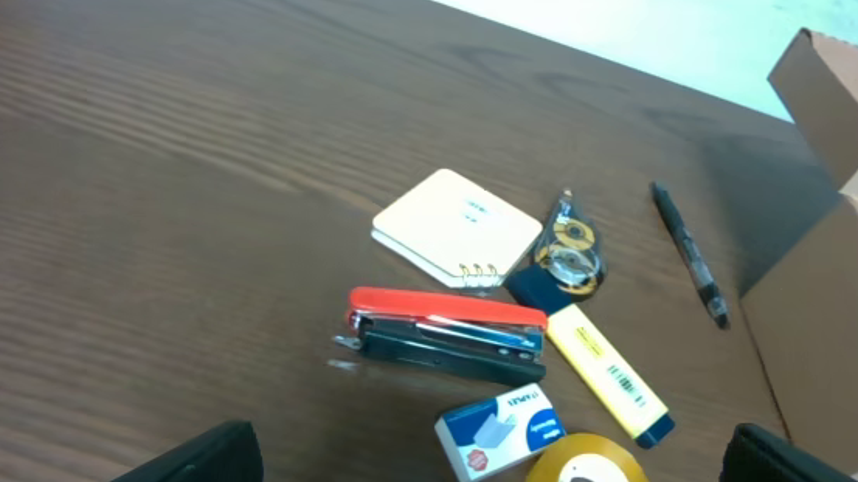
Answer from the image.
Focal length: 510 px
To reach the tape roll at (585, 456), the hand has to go right.
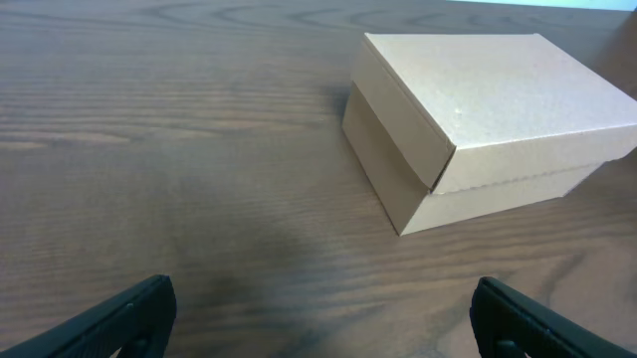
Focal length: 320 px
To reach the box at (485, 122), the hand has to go right.
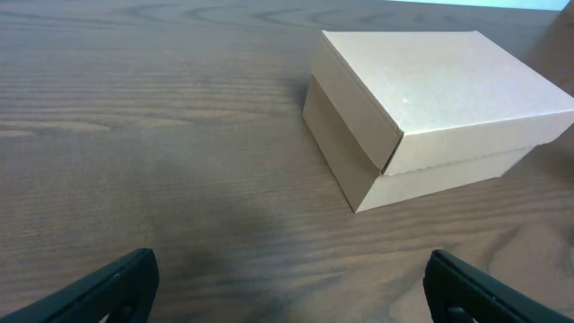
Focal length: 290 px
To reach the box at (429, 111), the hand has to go right.
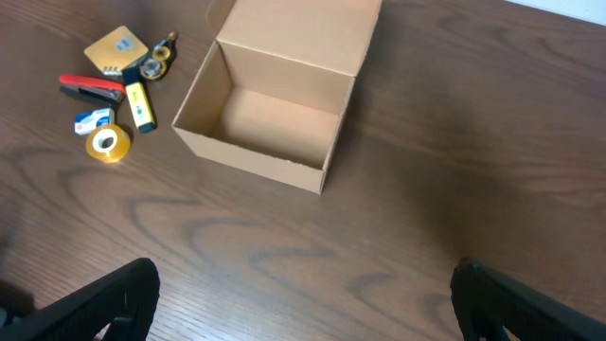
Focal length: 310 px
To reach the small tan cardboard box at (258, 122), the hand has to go left.
